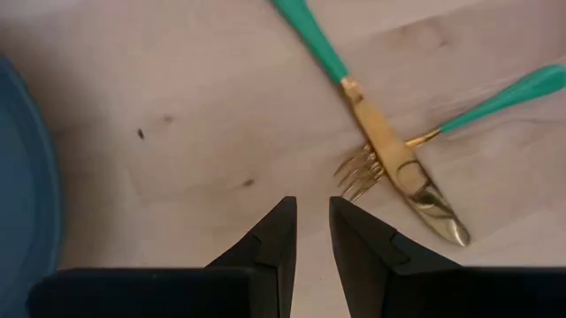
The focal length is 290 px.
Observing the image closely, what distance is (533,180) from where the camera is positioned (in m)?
0.189

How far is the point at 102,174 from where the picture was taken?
0.135 metres

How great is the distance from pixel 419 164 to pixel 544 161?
9.5 centimetres

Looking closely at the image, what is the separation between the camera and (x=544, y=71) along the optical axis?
0.181m

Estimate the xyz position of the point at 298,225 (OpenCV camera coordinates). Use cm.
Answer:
(0.7, 3.5, 15.8)

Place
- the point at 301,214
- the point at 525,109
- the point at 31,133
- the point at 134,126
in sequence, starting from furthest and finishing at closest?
the point at 525,109 → the point at 301,214 → the point at 134,126 → the point at 31,133

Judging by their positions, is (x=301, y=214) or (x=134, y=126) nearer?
(x=134, y=126)

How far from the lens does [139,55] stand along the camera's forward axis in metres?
0.133

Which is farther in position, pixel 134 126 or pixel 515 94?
pixel 515 94

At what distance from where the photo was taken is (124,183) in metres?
0.137

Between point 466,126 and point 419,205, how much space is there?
5.6cm

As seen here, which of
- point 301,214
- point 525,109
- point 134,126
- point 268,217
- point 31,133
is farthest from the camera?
point 525,109

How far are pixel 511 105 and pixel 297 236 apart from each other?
0.158 meters

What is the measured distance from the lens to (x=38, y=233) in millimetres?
120

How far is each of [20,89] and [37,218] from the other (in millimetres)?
54

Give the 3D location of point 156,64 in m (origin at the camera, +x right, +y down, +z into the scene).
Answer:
(-0.061, -0.046, 0.135)

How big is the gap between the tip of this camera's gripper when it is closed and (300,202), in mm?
47

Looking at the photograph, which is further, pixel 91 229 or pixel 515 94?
pixel 515 94

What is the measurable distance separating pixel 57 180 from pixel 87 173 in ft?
0.073

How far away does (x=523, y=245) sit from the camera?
192mm

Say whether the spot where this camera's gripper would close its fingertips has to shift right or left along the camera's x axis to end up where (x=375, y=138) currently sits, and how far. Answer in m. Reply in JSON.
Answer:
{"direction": "right", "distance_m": 0.041}

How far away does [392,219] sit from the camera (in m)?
0.169

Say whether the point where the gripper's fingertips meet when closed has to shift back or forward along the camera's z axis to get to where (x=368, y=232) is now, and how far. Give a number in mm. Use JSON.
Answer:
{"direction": "back", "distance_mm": 34}

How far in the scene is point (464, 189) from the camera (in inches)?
7.01

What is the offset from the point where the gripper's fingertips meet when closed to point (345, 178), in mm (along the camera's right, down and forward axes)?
(24, -10, 51)

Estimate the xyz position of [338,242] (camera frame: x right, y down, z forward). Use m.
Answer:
(0.017, 0.025, 0.090)

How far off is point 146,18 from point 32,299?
13.3 centimetres
